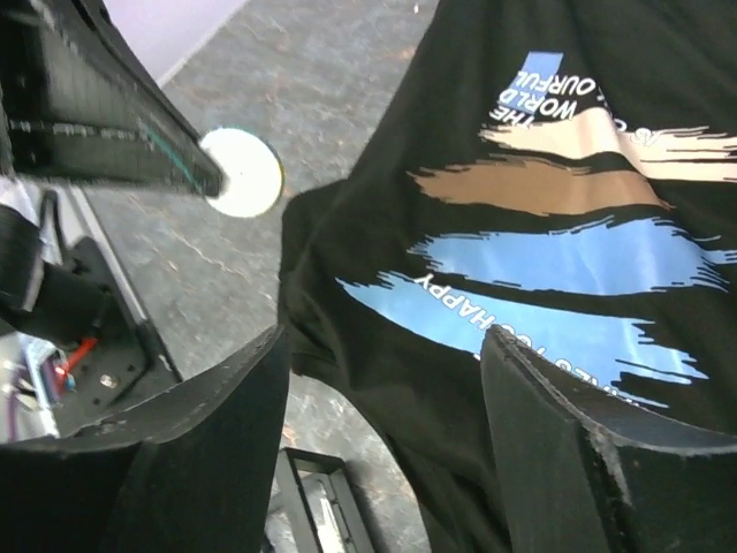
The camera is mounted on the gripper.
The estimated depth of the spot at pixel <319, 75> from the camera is 491 millimeters.
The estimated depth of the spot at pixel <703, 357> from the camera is 255 millimeters.
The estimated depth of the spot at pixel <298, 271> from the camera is 332 millimeters.
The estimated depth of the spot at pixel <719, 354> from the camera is 252 millimeters.
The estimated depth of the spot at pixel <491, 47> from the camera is 393 millimeters.
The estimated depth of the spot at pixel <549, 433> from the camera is 84 millimeters.
